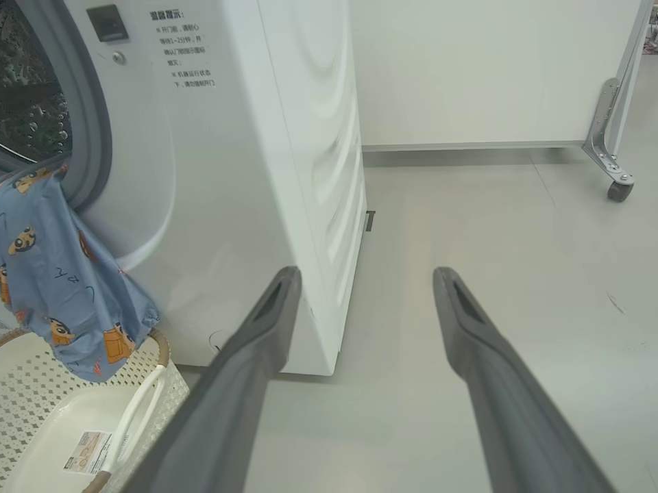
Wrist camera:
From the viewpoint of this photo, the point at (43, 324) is 400 mm away.
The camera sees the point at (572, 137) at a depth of 852 mm.
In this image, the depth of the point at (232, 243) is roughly 336 mm.
